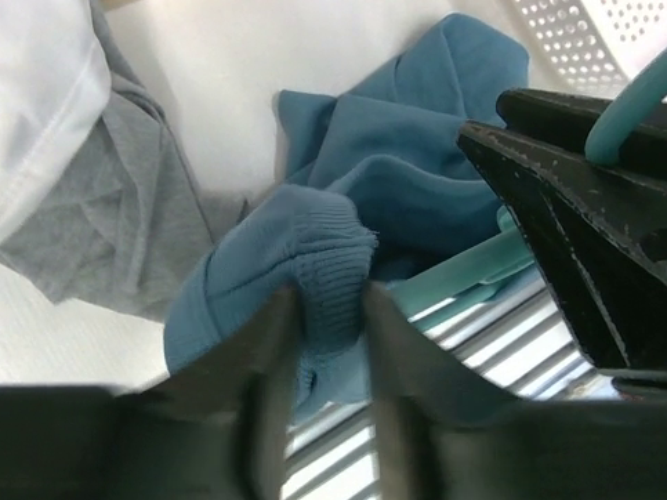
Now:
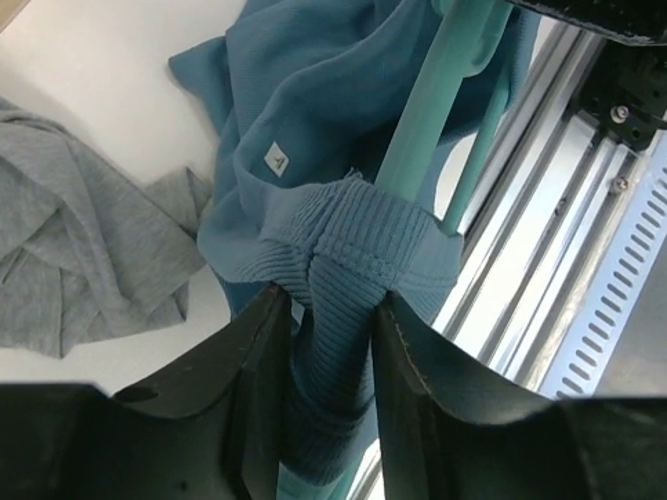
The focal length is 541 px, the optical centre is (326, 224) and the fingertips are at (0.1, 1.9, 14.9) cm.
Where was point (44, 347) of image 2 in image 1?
[48, 289]
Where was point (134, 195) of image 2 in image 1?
[190, 200]
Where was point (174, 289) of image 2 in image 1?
[181, 295]
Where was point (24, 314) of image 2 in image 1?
[45, 251]
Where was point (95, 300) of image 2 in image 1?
[113, 273]
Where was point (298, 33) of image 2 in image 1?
[397, 139]
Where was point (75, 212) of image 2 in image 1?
[140, 202]
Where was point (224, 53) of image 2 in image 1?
[329, 114]
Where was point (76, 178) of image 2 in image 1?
[154, 169]
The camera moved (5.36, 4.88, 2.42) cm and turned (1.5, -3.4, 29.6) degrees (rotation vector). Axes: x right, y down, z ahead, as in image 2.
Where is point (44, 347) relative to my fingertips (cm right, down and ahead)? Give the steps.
Match in image 1: (48, 289)
Lens distortion: small
Corrected for the turn = (48, 289) rotated by (-1.5, 3.4, -29.6) degrees = (154, 420)
Parallax in x = 154 - 44 = 110 px
Pixels from centre = 154 - 326 = -172 px
Depth = (focal length * move right - pixels from centre * move ahead) / parallax = (541 * 5.36 - (-172) * 2.42) / 110 = (2899.76 - (-416.24)) / 110 = 3316 / 110 = 30.1 cm
Right of the camera ~ -15.8 cm
Down from the camera ~ 6.9 cm
From the fingertips = (right, down, depth) - fingertips = (-15.8, 6.9, 30.1) - (0.1, 1.9, 14.9) = (-15.9, 5.0, 15.2) cm
If I closed now, would that point be between the fingertips? no
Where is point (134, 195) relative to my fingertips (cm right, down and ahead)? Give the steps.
Match in image 1: (190, 200)
Lens distortion: small
Corrected for the turn = (190, 200) rotated by (-1.5, 3.4, -29.6) degrees = (232, 275)
Parallax in x = 232 - 134 = 98 px
Pixels from centre = 232 - 326 = -94 px
Depth = (focal length * move right - pixels from centre * move ahead) / parallax = (541 * 5.36 - (-94) * 2.42) / 98 = (2899.76 - (-227.48)) / 98 = 3127.24 / 98 = 31.9 cm
Right of the camera = (x - centre x) * depth / focal length = (134 - 326) * 31.9 / 541 = -11.3 cm
Down from the camera = (y - centre y) * depth / focal length = (195 - 224) * 31.9 / 541 = -1.7 cm
From the fingertips = (right, down, depth) - fingertips = (-11.3, -1.7, 31.9) - (0.1, 1.9, 14.9) = (-11.4, -3.6, 17.0) cm
If I closed now, would that point be between the fingertips? no
